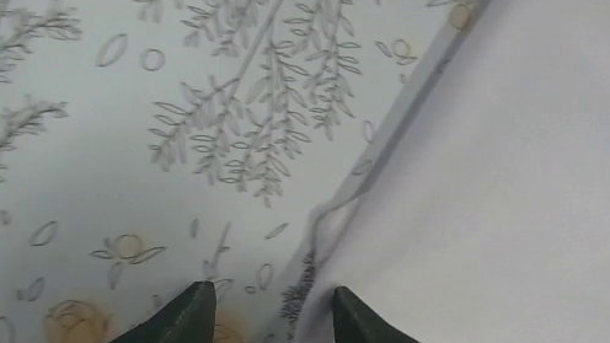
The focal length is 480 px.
> What is the lateral distance, with direction, from the gripper tips to the floral table cloth at (132,119) in millimetres?
left 40
